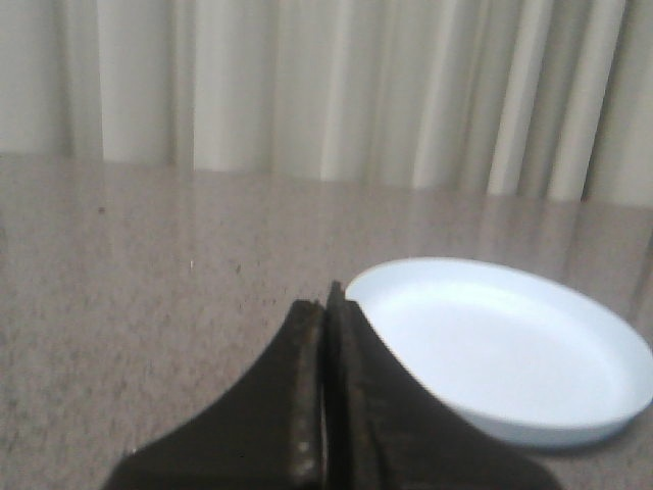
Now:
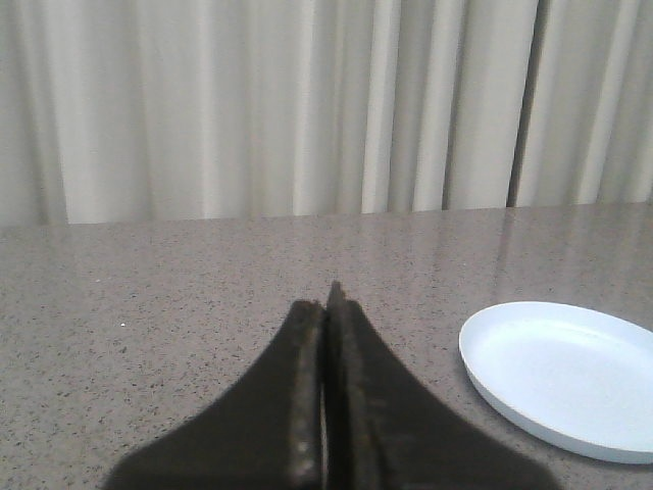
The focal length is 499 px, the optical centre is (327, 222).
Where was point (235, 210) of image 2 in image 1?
[352, 174]
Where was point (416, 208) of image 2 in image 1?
[551, 195]
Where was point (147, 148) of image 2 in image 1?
[275, 101]
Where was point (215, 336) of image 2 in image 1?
[329, 267]
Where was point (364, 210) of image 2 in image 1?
[491, 190]
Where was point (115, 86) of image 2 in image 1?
[254, 34]
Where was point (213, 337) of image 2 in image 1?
[327, 268]
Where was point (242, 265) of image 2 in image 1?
[358, 217]
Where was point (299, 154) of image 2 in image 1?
[427, 120]
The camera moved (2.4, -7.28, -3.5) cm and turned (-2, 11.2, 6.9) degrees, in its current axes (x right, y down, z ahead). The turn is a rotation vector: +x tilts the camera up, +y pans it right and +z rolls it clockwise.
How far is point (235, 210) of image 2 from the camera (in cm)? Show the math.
Same point in image 1: (352, 174)
Lens distortion: small
Corrected for the turn = (352, 174) rotated by (2, -11.2, -6.9) degrees = (247, 159)
Disparity in y = 159 − 210 = -51 px
Pixels from centre = 159 − 222 = -63 px
Depth = (focal length × move down − pixels from centre × move ahead) / disparity = (499 × (-7.28) − (-63) × (-3.5)) / (-51) = (-3632.72 − 220.5) / (-51) = -3853.22 / (-51) = 75.6 cm
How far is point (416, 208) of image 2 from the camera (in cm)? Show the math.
Same point in image 1: (551, 195)
Lens distortion: small
Corrected for the turn = (551, 195) rotated by (2, -11.2, -6.9) degrees = (437, 160)
Disparity in y = 160 − 208 = -48 px
Pixels from centre = 160 − 222 = -62 px
Depth = (focal length × move down − pixels from centre × move ahead) / disparity = (499 × (-7.28) − (-62) × (-3.5)) / (-48) = (-3632.72 − 217) / (-48) = -3849.72 / (-48) = 80.2 cm
